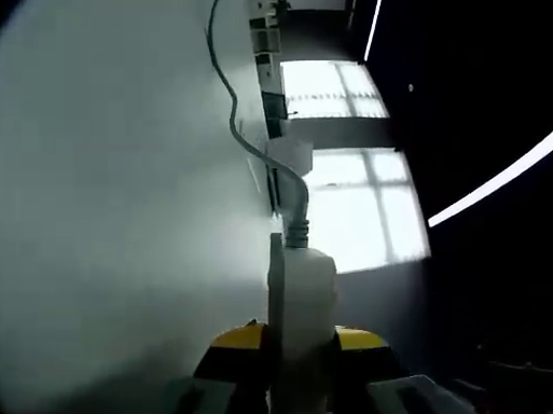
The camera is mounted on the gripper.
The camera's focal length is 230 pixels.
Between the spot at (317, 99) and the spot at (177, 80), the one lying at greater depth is the spot at (317, 99).
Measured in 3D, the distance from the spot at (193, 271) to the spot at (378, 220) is 2.772 m.
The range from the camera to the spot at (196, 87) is 0.196 m.
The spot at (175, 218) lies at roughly 0.150 m from the camera.
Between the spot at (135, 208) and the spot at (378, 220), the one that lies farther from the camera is the spot at (378, 220).
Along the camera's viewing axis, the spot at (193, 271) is 0.170 m out.
